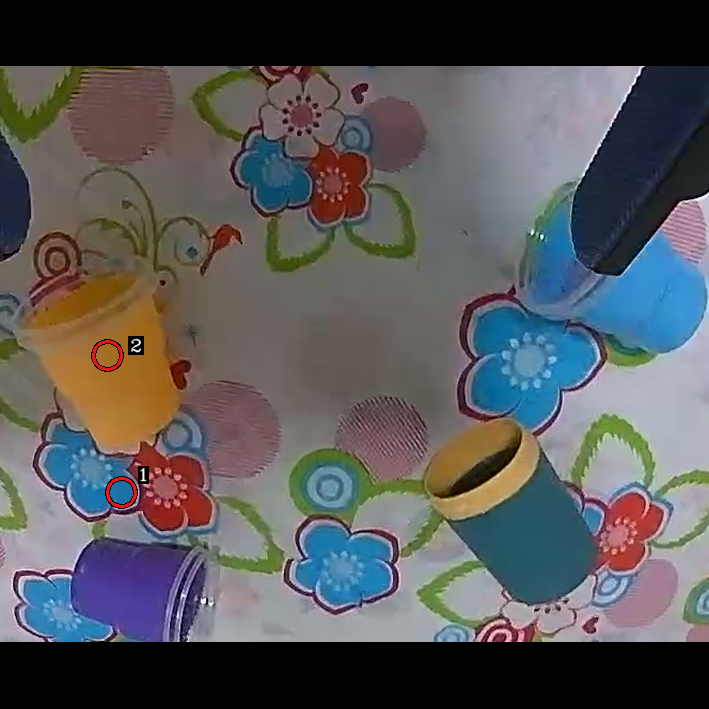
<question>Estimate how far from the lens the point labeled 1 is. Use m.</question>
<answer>0.394 m</answer>
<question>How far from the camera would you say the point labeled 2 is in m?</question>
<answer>0.294 m</answer>
